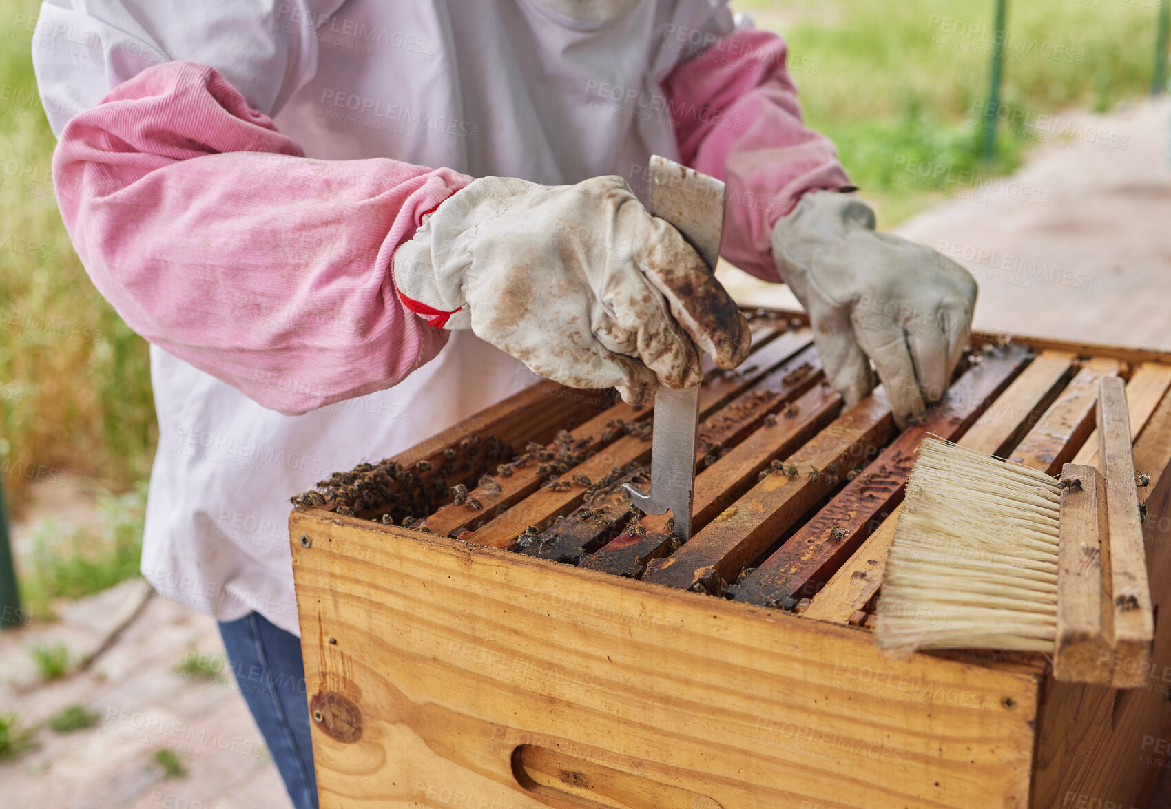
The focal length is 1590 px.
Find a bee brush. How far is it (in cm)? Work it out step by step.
Position in the image: (1025, 558)
Edges: (889, 555), (1144, 562)
Size in the image = sqrt((1144 - 889)^2 + (562 - 555)^2) = 255 px
Physical size ≈ 13.6 cm
Distance from the camera = focal length * physical size / size in the image = 1590 * 13.6 / 255 = 84.8 cm
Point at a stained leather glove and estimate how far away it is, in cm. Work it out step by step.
Position in the image: (573, 286)
Edges: (415, 237), (749, 342)
Size in the image = sqrt((749 - 415)^2 + (342 - 237)^2) = 350 px
Physical size ≈ 20.3 cm
Distance from the camera = focal length * physical size / size in the image = 1590 * 20.3 / 350 = 92.2 cm
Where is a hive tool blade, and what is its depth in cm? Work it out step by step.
Position in the image: (678, 407)
Edges: (675, 531), (689, 169)
Size in the image = sqrt((689 - 675)^2 + (531 - 169)^2) = 362 px
Physical size ≈ 21.7 cm
Distance from the camera = focal length * physical size / size in the image = 1590 * 21.7 / 362 = 95.3 cm
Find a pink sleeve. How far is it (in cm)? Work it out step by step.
Position in the image: (246, 238)
Edges: (67, 125), (429, 357)
Size in the image = sqrt((429 - 67)^2 + (357 - 125)^2) = 430 px
Physical size ≈ 26.9 cm
Distance from the camera = focal length * physical size / size in the image = 1590 * 26.9 / 430 = 99.5 cm
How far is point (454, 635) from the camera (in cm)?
93.7
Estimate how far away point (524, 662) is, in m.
0.92
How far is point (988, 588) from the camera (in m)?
0.82
